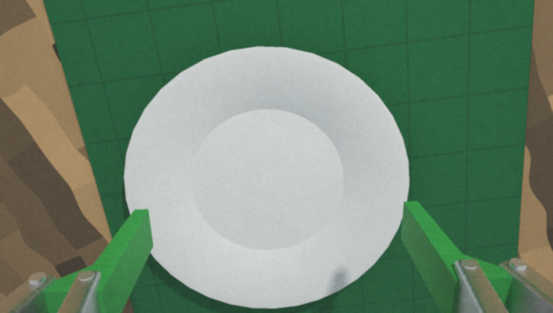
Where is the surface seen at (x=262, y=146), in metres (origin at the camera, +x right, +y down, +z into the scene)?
(-0.008, -0.006, 0.247)

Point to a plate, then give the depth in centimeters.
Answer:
(267, 177), 25.3 centimeters

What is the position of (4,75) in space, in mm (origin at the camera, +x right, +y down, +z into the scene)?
(-146, -43, 238)

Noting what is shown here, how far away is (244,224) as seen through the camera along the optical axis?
264mm

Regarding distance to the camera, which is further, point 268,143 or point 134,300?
point 134,300

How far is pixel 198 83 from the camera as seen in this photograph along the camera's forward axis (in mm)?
225

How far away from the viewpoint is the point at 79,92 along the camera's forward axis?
9.44 inches

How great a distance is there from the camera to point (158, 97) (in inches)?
8.89

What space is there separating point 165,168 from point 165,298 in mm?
96

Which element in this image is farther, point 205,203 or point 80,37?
point 205,203

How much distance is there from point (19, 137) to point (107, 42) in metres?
0.078

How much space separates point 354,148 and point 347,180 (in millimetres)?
21

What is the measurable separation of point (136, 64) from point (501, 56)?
19.4 cm

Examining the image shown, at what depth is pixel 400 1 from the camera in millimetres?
226

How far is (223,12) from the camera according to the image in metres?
0.227

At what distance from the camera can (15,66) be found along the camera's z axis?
0.237m

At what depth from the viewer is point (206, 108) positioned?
0.765 feet
